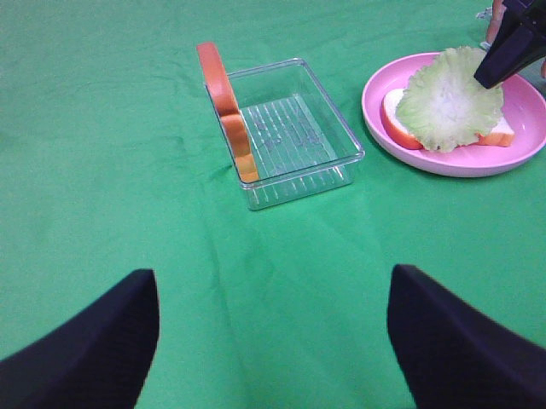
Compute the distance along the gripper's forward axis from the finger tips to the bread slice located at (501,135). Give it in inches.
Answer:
14.2 in
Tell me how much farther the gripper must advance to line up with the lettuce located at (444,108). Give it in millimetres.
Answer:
370 mm
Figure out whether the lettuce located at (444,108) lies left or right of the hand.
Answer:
right
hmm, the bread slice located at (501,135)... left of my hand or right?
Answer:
right
